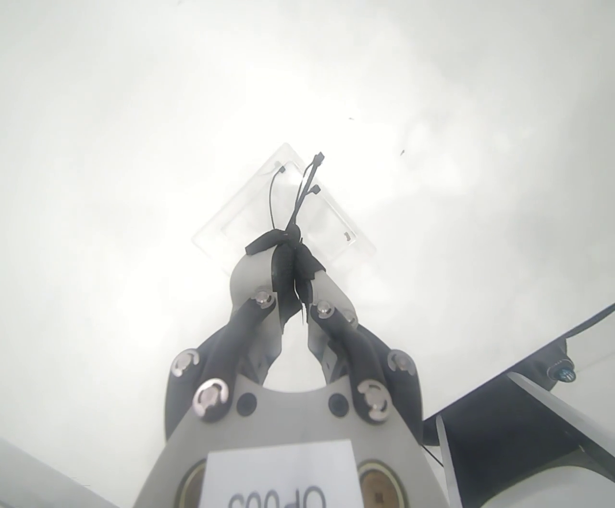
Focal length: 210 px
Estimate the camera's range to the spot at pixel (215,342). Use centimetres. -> 7.8 centimetres
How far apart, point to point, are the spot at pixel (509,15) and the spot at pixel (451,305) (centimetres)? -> 21.4 centimetres
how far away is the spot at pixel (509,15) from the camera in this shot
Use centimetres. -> 14.4 centimetres
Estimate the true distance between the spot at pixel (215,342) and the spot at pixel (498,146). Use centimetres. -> 23.2 centimetres
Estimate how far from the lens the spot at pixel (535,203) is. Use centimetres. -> 17.2 centimetres
